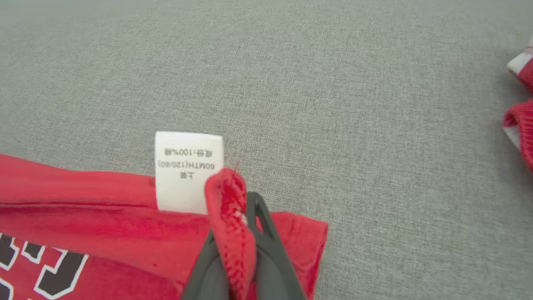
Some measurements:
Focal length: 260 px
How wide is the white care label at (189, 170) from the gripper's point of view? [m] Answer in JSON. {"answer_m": 0.023}
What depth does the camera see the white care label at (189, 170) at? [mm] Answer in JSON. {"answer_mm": 101}
